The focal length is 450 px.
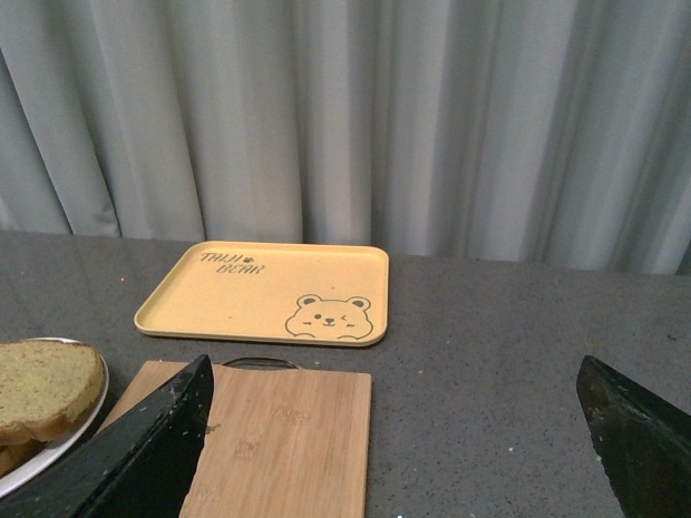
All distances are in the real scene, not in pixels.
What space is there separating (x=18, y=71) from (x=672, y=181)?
0.920m

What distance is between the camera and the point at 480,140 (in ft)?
2.141

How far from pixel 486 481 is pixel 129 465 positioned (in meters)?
0.363

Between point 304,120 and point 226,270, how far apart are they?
24.8 cm

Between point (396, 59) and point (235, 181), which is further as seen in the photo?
point (235, 181)

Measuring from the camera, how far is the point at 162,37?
58.5 cm

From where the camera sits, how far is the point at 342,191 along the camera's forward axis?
2.209 ft

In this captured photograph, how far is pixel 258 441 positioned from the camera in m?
0.377

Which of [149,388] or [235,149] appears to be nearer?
[149,388]

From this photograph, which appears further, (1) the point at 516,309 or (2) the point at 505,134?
(2) the point at 505,134

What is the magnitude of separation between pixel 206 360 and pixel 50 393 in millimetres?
364

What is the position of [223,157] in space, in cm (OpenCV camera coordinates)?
(-18.1, -15.0, 66.2)

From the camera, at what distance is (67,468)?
0.213 ft

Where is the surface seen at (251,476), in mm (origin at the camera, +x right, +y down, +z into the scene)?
(-76, 175, 353)

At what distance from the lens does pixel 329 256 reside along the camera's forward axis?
69.7 cm

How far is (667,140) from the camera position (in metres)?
0.604

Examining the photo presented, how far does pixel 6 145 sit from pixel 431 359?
711 millimetres

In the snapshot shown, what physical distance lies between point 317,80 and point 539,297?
424 millimetres

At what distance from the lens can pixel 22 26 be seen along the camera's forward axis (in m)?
0.582

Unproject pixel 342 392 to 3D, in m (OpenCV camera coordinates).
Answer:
(-0.003, 0.128, 0.424)

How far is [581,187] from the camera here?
0.657m

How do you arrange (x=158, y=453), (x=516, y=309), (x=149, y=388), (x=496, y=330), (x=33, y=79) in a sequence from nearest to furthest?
(x=158, y=453) < (x=149, y=388) < (x=496, y=330) < (x=516, y=309) < (x=33, y=79)

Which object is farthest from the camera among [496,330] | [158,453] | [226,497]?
[496,330]
